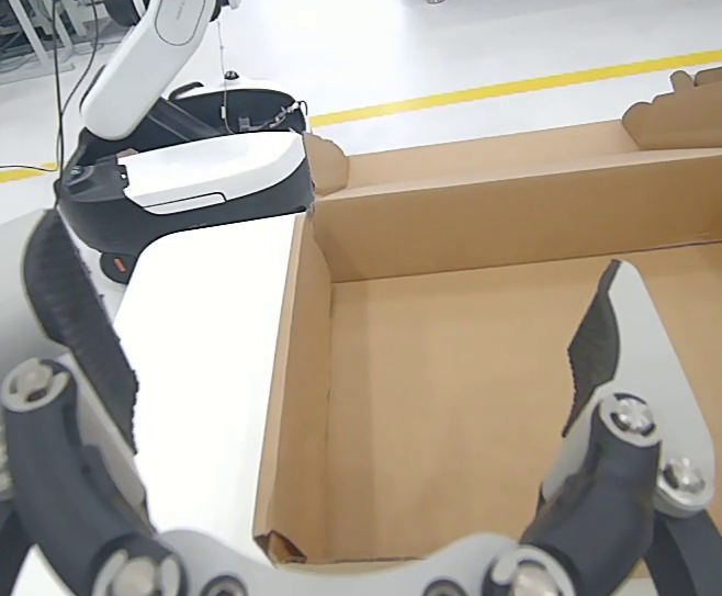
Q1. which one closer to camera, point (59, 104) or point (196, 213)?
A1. Point (196, 213) is nearer the lens.

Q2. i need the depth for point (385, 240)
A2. 37.6 centimeters.

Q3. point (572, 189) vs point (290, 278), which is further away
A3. Looks like point (572, 189).

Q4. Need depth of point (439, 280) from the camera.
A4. Around 38.2 centimeters.

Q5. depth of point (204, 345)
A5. Close to 37.9 centimeters.

